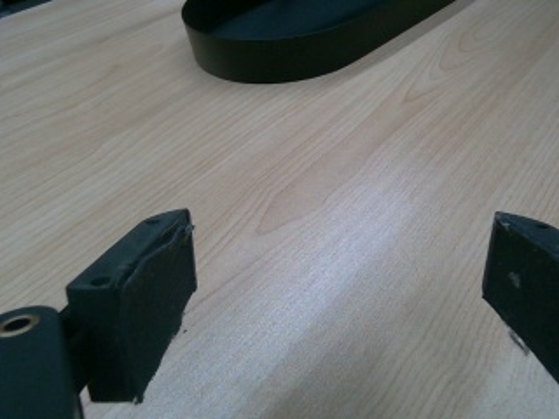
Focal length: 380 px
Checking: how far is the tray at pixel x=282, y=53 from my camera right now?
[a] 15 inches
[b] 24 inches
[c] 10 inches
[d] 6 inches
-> c
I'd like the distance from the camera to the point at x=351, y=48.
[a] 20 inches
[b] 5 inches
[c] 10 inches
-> c
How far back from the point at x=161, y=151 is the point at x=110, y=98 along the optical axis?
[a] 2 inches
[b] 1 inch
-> a
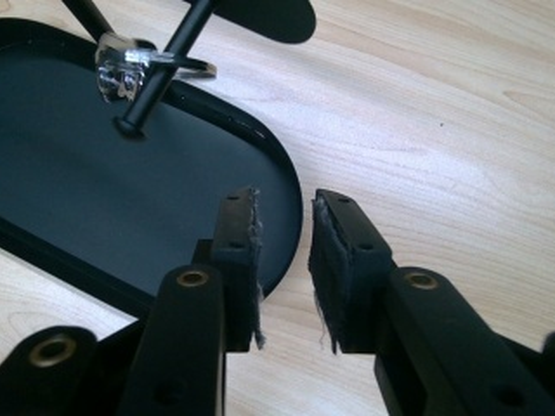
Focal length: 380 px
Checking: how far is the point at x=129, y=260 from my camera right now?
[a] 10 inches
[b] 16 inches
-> a
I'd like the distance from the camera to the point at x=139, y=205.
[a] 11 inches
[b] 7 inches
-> a
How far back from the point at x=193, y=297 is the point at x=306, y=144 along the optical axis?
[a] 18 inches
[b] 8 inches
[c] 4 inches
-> b
